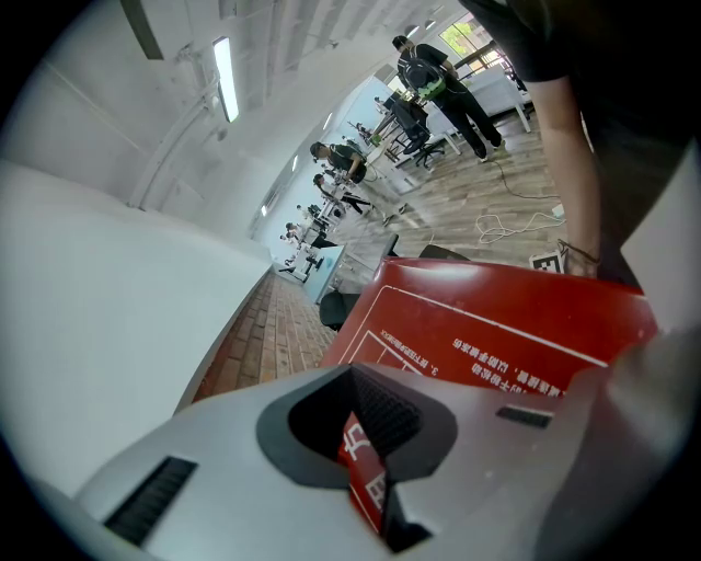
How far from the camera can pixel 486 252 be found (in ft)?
3.909

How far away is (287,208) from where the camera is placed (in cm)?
343.6

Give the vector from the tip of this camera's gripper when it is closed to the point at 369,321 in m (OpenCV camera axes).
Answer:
(0.013, -0.016, 0.041)

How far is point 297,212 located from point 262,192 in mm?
974

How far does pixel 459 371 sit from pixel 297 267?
10.081 feet

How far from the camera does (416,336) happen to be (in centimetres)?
10.5

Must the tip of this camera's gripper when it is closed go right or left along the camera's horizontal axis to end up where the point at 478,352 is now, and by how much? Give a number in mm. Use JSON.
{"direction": "right", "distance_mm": 61}

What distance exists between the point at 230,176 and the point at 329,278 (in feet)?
8.627

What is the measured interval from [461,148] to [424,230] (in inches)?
68.66

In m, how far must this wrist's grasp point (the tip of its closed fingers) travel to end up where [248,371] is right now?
0.498

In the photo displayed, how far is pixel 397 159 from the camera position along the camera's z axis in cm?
307.7

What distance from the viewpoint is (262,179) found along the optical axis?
262.5cm

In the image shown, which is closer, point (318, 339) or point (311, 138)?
point (318, 339)

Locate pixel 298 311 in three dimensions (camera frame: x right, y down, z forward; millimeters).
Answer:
(-419, 253, 1355)

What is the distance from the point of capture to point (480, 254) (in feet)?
4.072

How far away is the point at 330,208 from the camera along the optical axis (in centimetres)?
393.8

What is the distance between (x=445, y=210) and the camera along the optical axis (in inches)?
69.20

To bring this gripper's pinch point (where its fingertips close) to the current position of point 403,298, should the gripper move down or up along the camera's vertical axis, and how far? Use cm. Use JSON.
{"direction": "up", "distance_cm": 4.0}

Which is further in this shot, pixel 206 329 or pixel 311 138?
pixel 311 138

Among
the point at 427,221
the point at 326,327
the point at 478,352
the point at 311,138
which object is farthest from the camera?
the point at 311,138

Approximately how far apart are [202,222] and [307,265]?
207.3 cm

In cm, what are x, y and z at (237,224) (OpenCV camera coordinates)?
(-206.2, -108.9, 263.6)

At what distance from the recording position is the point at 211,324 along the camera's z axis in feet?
1.076

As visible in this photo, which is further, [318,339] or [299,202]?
[299,202]

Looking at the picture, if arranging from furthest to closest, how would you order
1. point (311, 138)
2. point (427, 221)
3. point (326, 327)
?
point (311, 138)
point (427, 221)
point (326, 327)

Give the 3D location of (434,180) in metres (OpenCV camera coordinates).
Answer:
(1.337, -1.577, 2.121)

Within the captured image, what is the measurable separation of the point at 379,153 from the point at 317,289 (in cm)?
245.2
